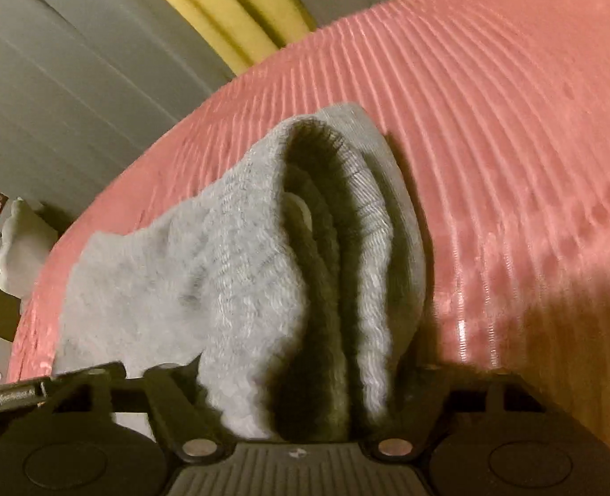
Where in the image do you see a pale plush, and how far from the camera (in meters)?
(23, 248), 1.059 meters

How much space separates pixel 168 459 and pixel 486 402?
0.252 ft

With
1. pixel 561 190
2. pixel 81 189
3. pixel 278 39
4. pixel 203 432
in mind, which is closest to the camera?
pixel 203 432

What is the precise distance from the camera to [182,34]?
0.858m

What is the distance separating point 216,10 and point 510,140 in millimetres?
1029

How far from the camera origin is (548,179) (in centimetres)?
13.7

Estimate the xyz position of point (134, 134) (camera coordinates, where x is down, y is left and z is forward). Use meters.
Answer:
(-0.453, 0.654, 1.112)

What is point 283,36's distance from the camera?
3.001ft

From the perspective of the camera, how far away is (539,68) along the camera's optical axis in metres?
0.165

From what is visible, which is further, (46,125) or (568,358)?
(46,125)

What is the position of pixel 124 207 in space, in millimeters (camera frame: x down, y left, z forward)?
(-67, 270, 443)

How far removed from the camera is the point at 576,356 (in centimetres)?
9.8

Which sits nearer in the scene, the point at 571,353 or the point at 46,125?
the point at 571,353

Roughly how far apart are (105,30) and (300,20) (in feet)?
2.104

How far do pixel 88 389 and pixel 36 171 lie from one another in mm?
1581

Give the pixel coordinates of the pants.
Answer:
(214, 261)

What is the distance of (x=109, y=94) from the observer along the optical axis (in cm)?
95.8

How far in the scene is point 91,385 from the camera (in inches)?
2.84

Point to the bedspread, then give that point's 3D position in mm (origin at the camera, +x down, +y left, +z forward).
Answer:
(516, 150), at (-58, -119, 155)

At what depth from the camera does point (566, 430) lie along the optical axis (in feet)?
0.160
